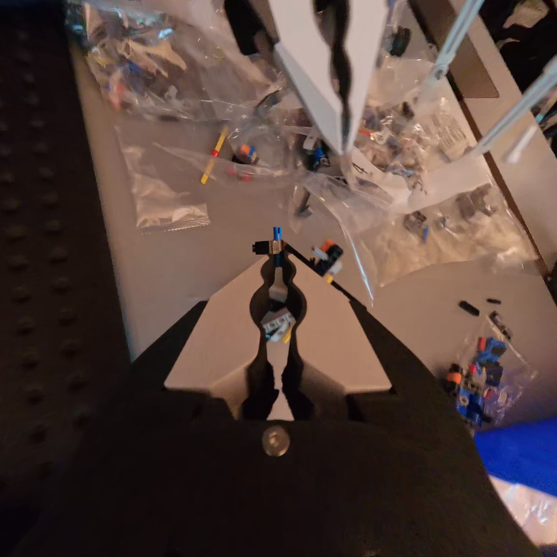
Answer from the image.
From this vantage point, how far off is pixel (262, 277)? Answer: 4.4 inches
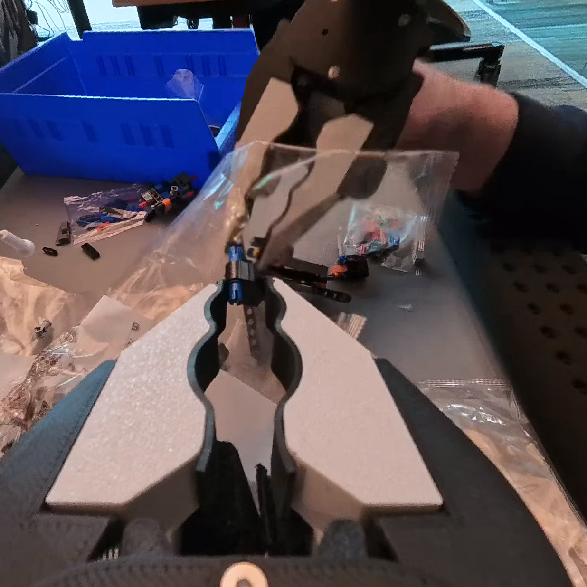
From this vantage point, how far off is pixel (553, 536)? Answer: 7.7 inches
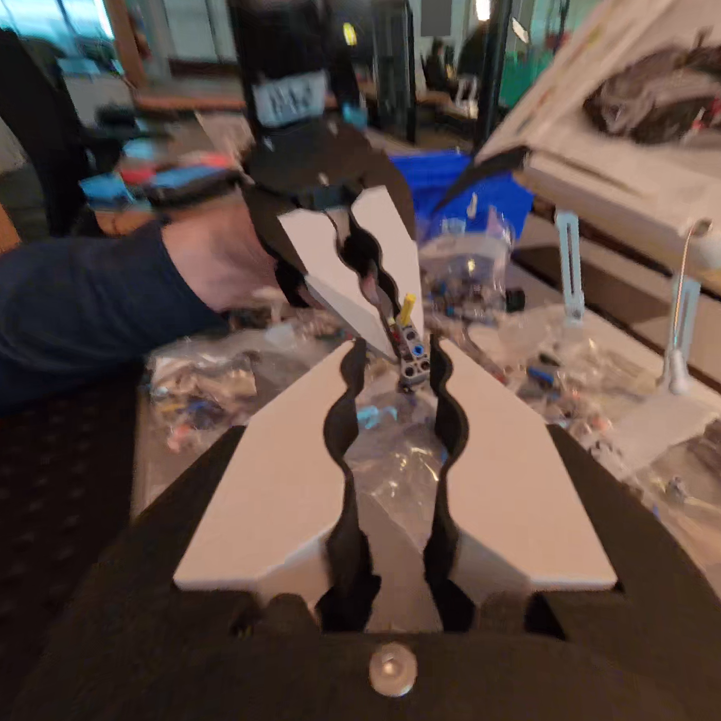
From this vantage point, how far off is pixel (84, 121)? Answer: 179.8 inches
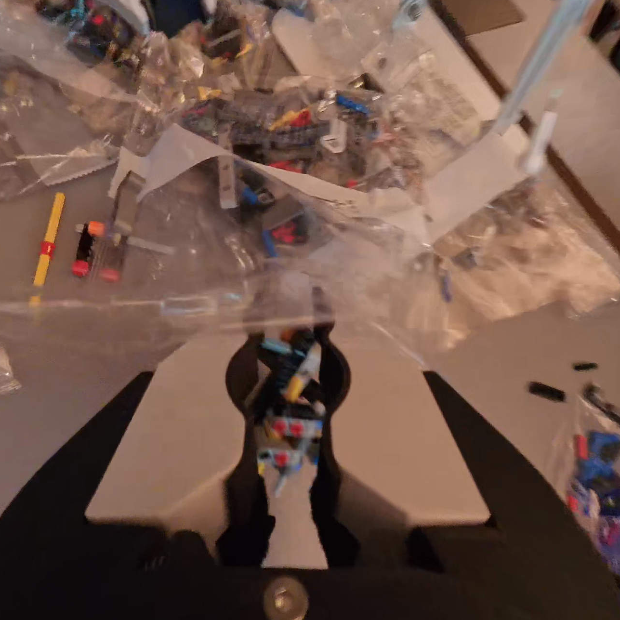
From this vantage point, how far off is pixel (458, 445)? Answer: 3.0 inches
